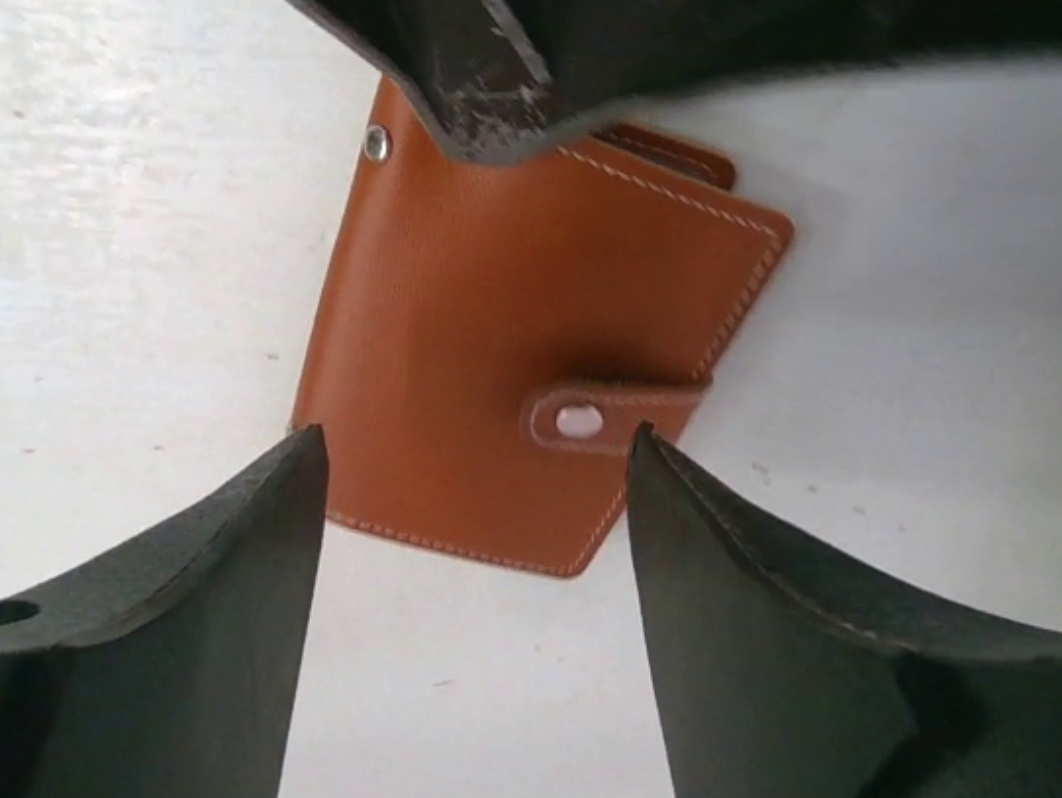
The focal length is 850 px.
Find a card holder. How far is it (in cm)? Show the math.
Position in the image: (541, 289)
Edge pixels: (326, 281), (708, 385)
Span in the image = √((708 - 326)² + (385 - 281)²) = 396 px
Physical span ≈ 8.2 cm
Distance = focal length × physical span / span in the image = 850 × 8.2 / 396 = 17.6 cm
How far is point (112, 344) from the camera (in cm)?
19.3
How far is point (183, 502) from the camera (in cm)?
22.0
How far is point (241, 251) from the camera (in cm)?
17.9
